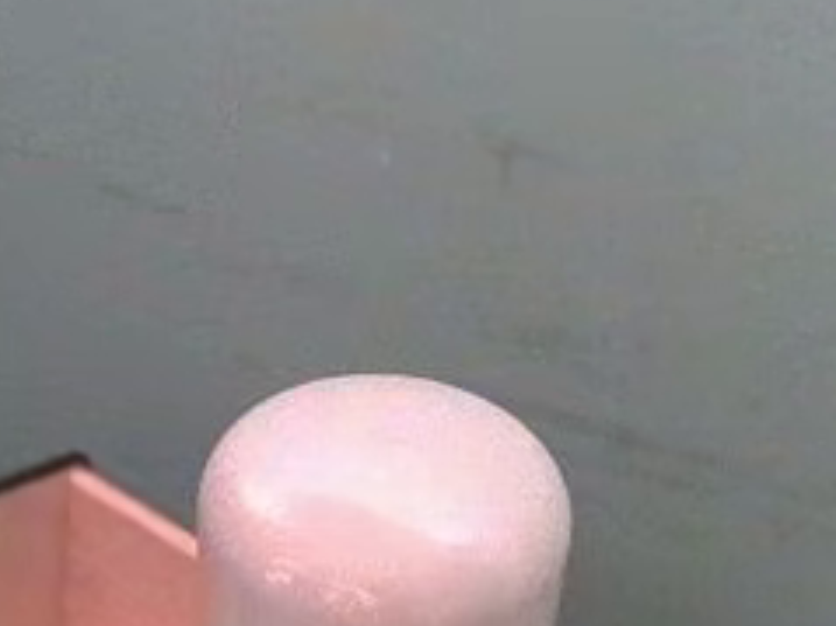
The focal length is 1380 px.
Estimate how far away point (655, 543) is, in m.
0.332
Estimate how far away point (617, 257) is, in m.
0.314
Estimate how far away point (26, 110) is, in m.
0.406
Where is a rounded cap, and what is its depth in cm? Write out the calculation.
Location: (383, 515)
Opposite edges: (204, 582), (561, 582)
Apparent span = 561 − 204 = 357 px
Actual span ≈ 3.1 cm
Distance from the camera = focal length × actual span ÷ apparent span = 1380 × 3.1 ÷ 357 = 12.0 cm
